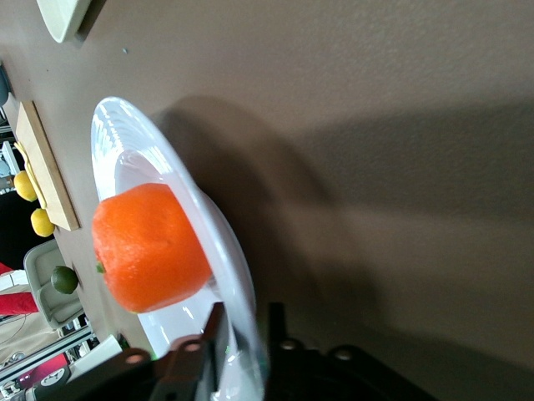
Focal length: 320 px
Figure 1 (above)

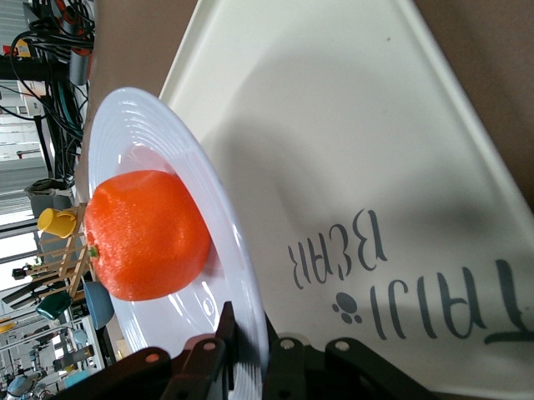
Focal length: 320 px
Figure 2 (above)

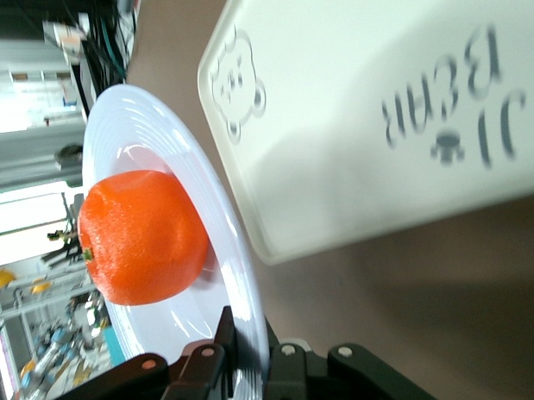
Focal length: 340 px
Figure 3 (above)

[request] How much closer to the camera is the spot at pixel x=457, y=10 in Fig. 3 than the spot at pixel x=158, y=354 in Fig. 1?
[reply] 3.5 inches
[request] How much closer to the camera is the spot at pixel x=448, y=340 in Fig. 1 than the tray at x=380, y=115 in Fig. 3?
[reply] 5.2 inches
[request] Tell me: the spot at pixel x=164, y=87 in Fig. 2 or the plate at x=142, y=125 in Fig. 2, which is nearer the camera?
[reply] the plate at x=142, y=125 in Fig. 2
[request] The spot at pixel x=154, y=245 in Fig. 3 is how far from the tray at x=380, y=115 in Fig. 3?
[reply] approx. 6.9 inches
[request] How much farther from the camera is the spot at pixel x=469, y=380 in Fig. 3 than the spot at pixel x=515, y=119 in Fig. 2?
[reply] 4.6 inches
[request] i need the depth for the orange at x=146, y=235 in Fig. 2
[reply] approx. 6.1 inches
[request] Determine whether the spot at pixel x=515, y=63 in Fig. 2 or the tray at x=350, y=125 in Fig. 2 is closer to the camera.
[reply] the spot at pixel x=515, y=63 in Fig. 2
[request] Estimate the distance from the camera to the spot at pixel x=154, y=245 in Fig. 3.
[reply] approx. 6.2 inches
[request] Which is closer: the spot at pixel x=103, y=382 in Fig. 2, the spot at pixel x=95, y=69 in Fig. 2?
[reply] the spot at pixel x=103, y=382 in Fig. 2
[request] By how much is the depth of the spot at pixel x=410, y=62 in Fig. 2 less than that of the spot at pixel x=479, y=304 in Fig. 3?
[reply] 2.9 inches
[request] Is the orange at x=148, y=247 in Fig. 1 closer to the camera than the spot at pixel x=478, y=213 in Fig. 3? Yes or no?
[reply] yes
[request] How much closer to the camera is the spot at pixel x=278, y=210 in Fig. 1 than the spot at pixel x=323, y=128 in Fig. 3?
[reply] 5.5 inches
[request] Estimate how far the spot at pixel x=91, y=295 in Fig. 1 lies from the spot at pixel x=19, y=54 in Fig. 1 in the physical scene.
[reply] approx. 21.6 inches
